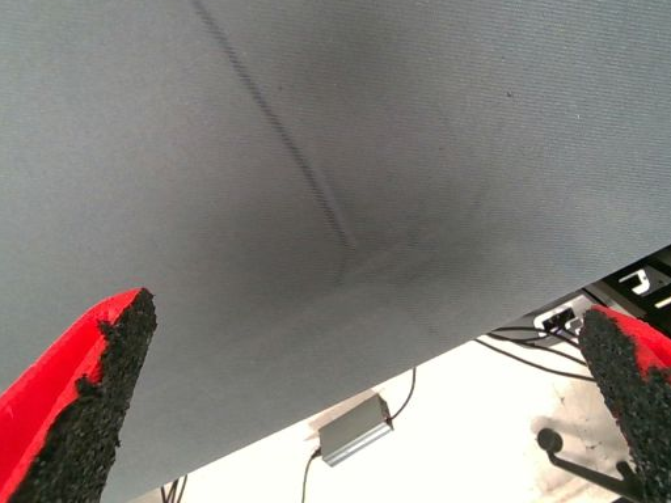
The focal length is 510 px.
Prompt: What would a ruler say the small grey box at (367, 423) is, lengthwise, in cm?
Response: 21 centimetres

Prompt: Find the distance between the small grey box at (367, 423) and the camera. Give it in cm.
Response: 135 centimetres

